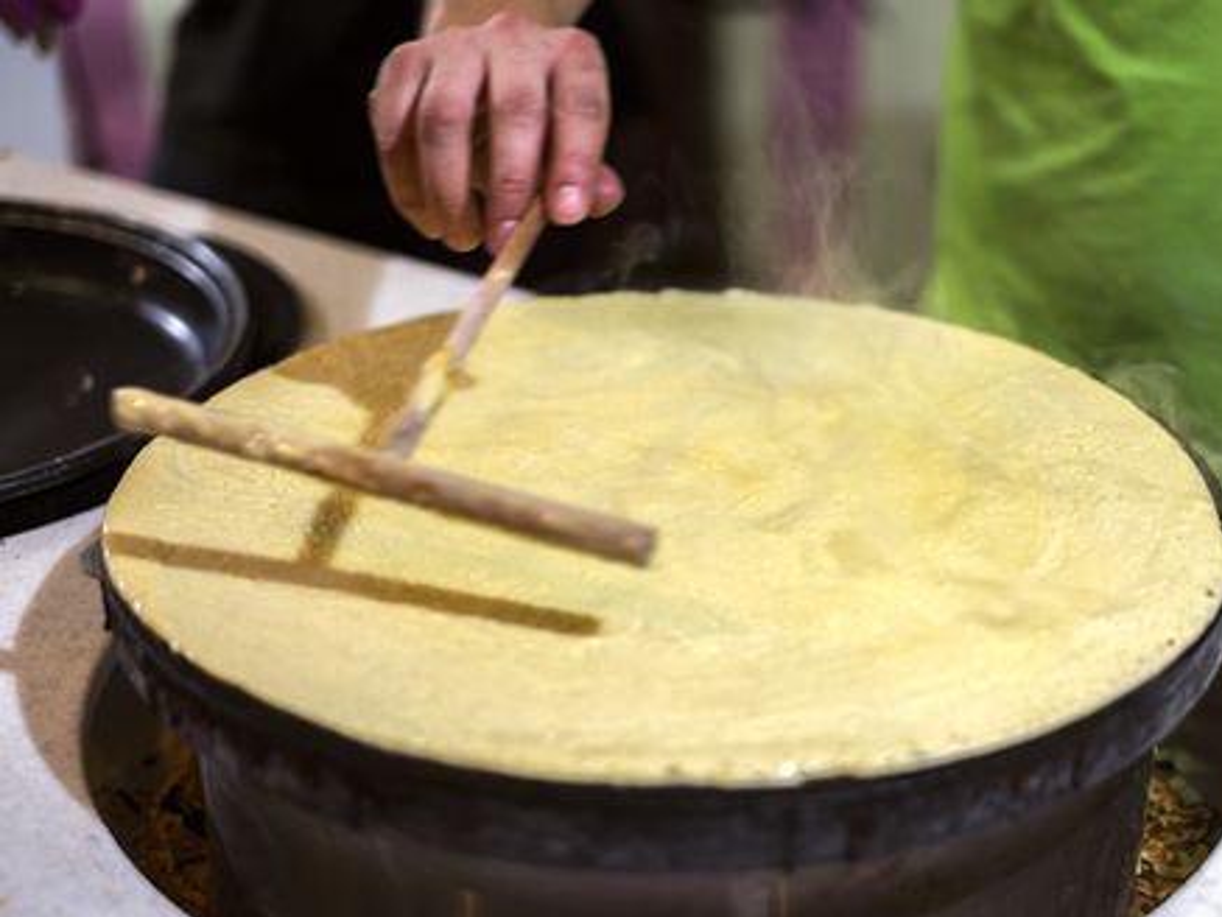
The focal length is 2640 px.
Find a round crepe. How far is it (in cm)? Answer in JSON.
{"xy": [759, 580], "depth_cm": 96.0}
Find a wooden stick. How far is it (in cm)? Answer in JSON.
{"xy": [387, 473], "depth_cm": 89.4}
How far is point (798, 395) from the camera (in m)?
1.106
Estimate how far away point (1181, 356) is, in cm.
125.9
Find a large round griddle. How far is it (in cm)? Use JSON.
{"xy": [664, 812], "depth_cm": 83.7}
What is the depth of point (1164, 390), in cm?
127.5
